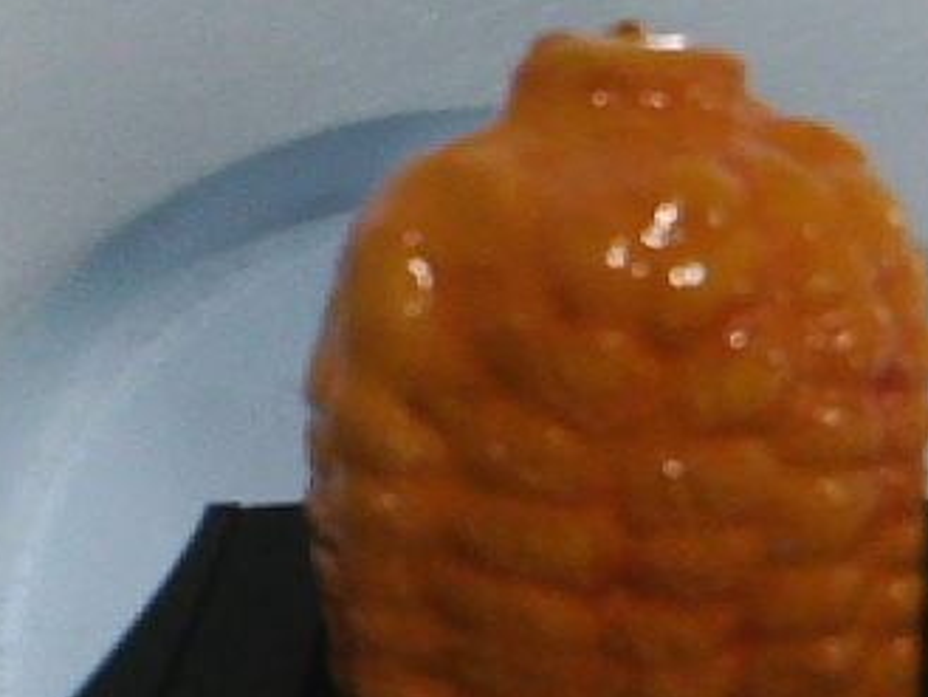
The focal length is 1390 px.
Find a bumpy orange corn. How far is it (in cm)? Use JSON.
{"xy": [624, 368], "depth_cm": 8.6}
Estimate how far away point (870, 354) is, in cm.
9.1
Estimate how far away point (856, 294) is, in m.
0.091
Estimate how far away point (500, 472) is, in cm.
8.7
